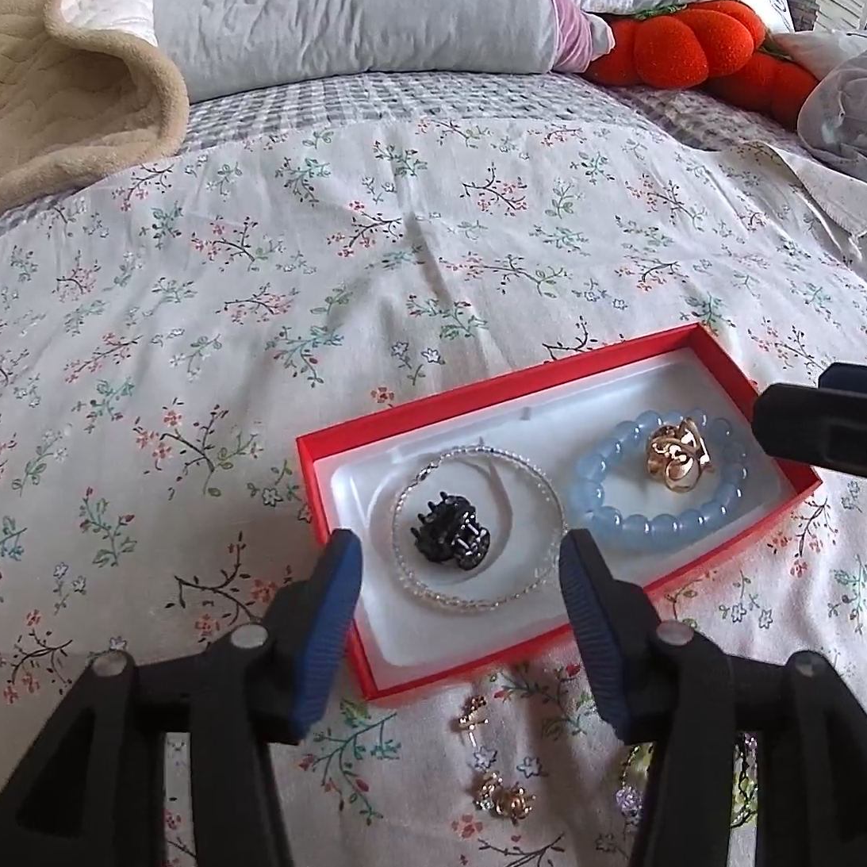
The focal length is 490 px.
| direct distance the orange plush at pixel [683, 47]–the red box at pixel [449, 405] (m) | 0.75 |
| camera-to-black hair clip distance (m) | 0.16 |
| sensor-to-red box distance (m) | 0.18 |
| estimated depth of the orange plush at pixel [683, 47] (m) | 0.52 |
